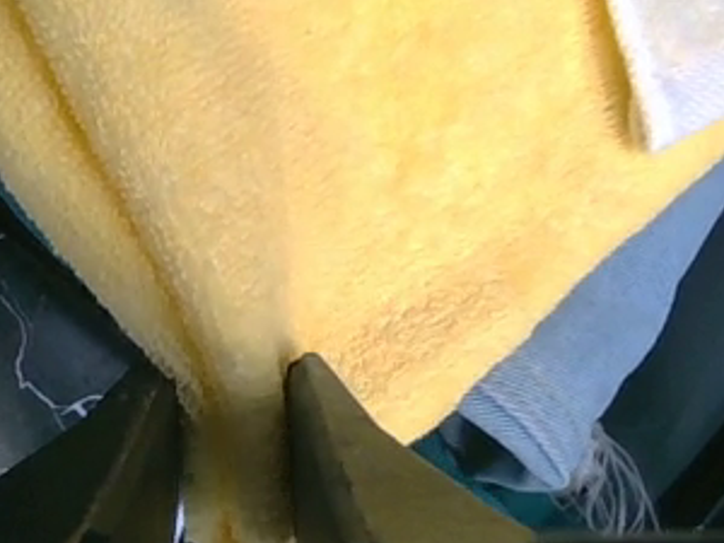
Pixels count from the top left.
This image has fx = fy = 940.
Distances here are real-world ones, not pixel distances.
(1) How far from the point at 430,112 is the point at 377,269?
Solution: 0.030 m
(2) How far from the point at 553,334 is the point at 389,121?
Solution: 0.073 m
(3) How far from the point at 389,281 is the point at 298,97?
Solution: 0.034 m
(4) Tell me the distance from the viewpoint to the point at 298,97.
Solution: 0.145 m
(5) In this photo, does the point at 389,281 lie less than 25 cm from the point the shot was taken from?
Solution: Yes
